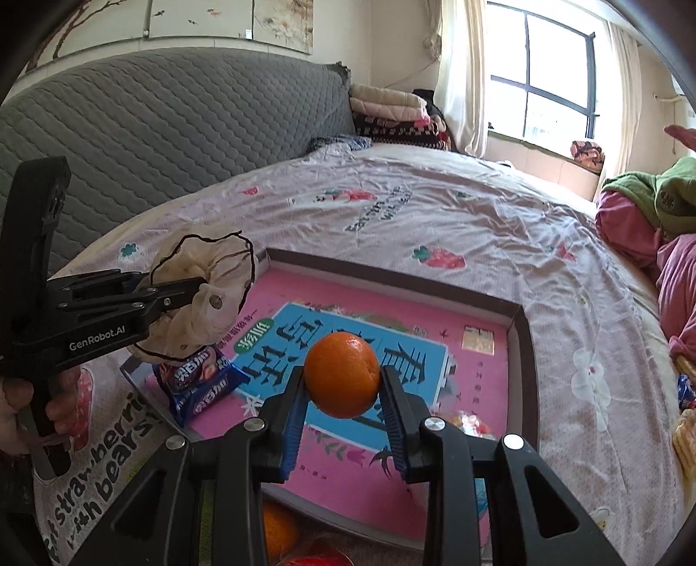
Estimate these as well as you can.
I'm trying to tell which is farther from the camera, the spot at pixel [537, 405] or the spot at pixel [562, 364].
the spot at pixel [562, 364]
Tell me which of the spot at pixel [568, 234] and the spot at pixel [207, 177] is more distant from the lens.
the spot at pixel [207, 177]
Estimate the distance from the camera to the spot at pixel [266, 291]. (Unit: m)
0.294 m
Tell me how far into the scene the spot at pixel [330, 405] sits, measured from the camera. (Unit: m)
0.102 m
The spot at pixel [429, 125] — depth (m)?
1.418 m
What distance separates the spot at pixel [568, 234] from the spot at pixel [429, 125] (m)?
1.429 m
